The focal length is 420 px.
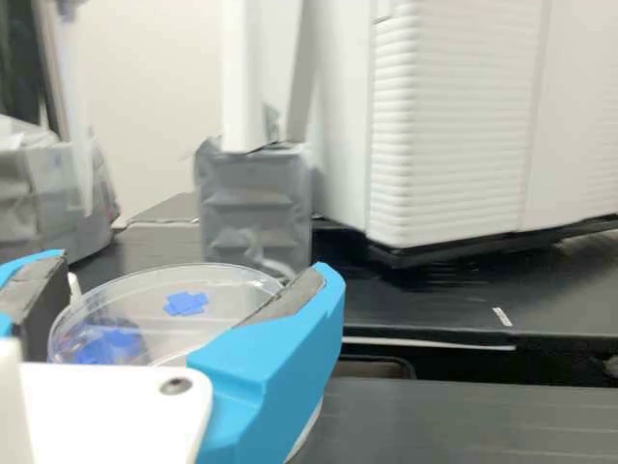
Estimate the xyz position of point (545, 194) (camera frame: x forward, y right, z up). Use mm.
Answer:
(368, 201, 32)

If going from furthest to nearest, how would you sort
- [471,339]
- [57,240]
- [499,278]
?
[57,240]
[499,278]
[471,339]

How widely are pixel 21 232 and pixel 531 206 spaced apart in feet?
1.432

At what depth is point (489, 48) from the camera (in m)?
0.304

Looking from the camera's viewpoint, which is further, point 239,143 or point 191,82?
point 191,82

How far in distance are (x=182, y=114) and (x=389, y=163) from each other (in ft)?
2.466

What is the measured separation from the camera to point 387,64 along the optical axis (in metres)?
0.299

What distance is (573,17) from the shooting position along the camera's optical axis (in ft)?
1.081

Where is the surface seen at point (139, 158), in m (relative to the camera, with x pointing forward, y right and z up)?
(0.977, -0.400, 0.170)

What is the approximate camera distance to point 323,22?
366mm

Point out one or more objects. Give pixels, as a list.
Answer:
- clear lid [233, 301]

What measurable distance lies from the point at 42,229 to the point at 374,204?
0.290 metres

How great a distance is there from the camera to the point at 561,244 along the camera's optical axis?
44.7 centimetres

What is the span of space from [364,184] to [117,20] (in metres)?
0.840

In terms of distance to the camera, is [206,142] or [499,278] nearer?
[206,142]

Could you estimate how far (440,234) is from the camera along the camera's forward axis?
32.9cm

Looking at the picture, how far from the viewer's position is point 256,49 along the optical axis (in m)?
0.322

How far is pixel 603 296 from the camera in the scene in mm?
324
